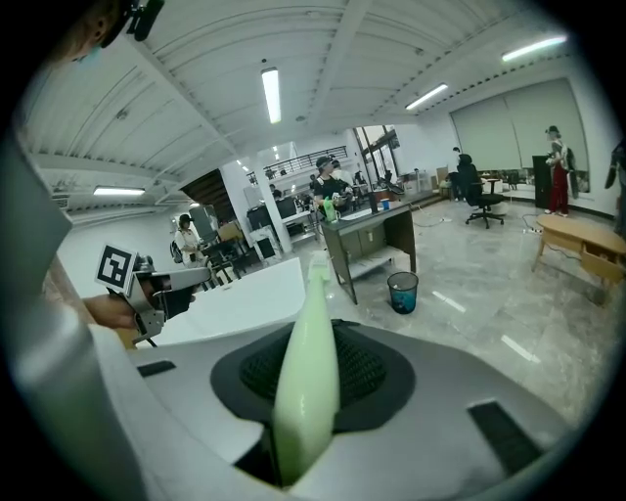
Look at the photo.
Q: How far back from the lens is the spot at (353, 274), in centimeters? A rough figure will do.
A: 141
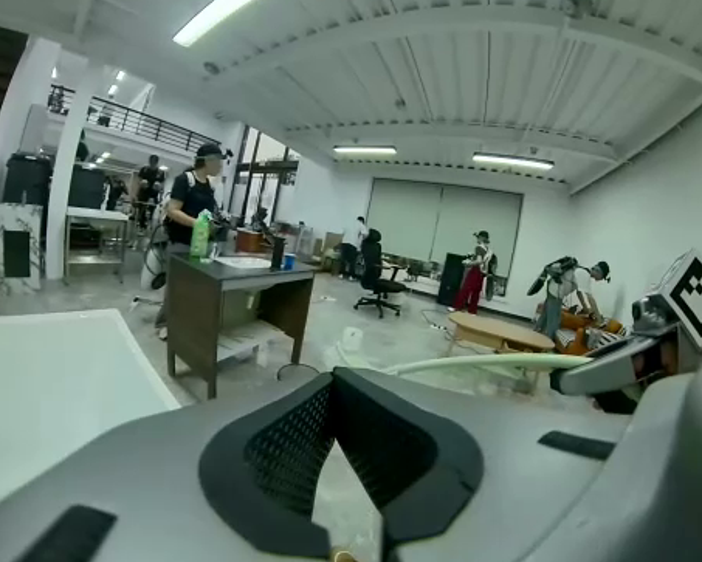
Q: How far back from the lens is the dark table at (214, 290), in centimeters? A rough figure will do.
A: 88
